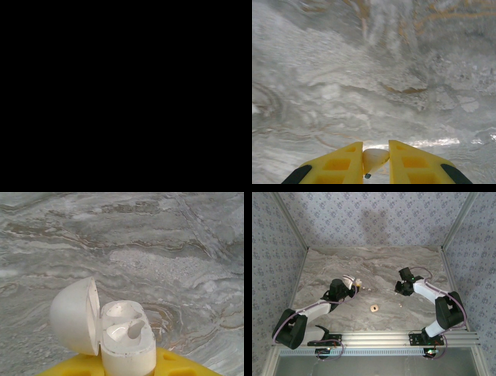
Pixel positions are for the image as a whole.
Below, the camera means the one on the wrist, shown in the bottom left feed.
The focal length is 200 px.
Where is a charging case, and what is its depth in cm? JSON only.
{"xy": [127, 354], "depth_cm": 6.2}
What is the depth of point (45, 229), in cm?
29.9
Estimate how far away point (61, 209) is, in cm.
33.5
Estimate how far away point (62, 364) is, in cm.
7.2
